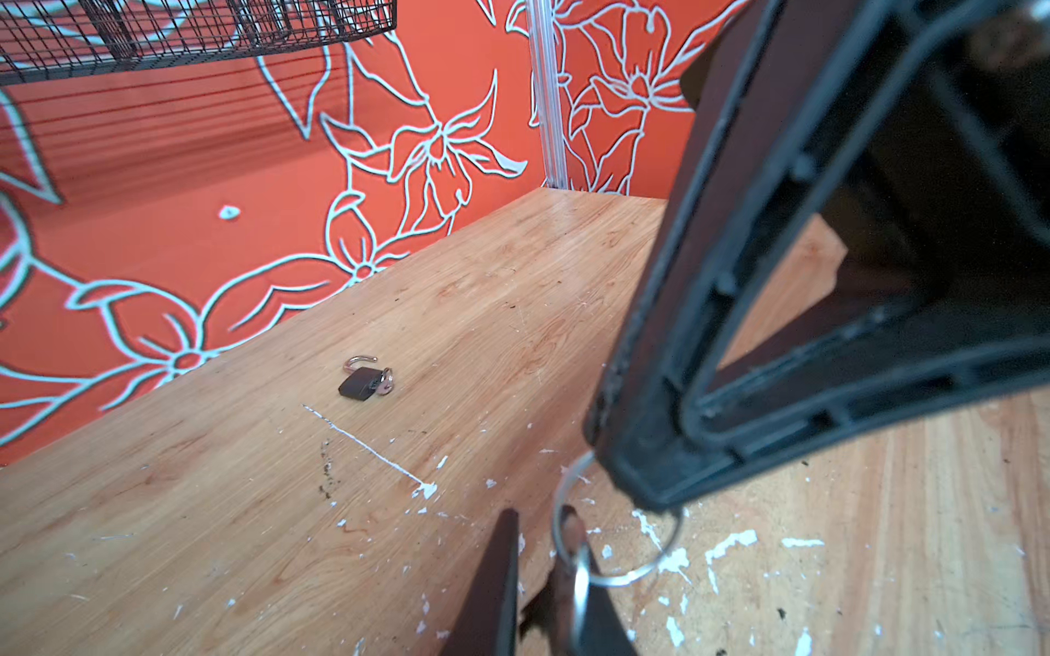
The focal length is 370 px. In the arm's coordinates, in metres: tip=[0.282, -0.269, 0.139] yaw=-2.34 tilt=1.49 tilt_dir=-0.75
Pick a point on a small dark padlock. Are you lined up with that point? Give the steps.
Small dark padlock: pixel (359, 383)
Going straight down, the gripper lands: below the picture
Gap right in the picture ≈ -0.179 m
Gap up in the picture ≈ 0.208 m
Picture right, in the arm's axes = (cos(yaw), sin(yaw)) = (cos(-2.34), sin(-2.34)) = (-0.696, -0.718)
Picture up, in the arm's axes = (-sin(yaw), cos(yaw)) = (0.718, -0.696)
Move = gap right × picture right + gap up × picture up = -0.179 × (-0.696, -0.718) + 0.208 × (0.718, -0.696) = (0.274, -0.016) m
New position = tip + move = (0.282, -0.269) + (0.274, -0.016) = (0.556, -0.285) m
Length of the move = √(0.274² + (-0.016)²) = 0.274 m
Lined up (within 0.02 m)? 0.274 ≥ 0.02, so no
